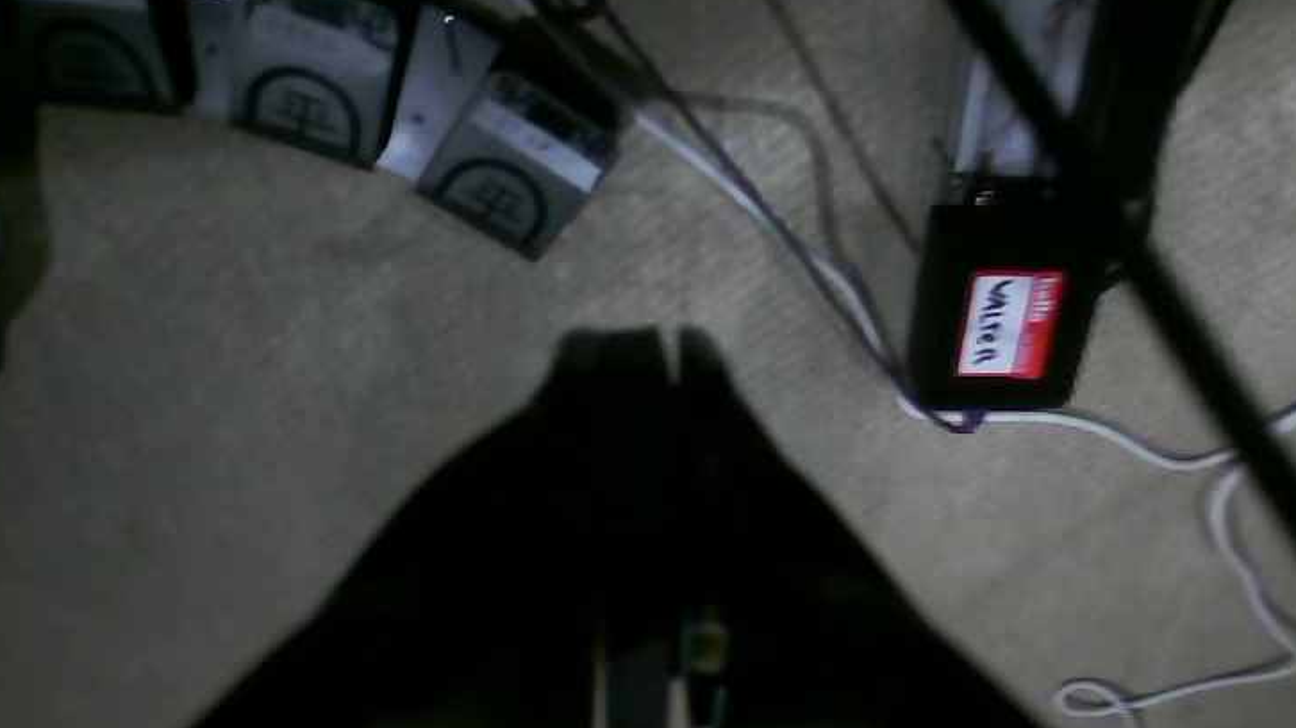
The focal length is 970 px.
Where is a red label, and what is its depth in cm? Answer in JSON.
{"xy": [1002, 314], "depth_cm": 58.1}
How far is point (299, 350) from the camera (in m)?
0.712
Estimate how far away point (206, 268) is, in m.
0.672
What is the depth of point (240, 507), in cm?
82.1
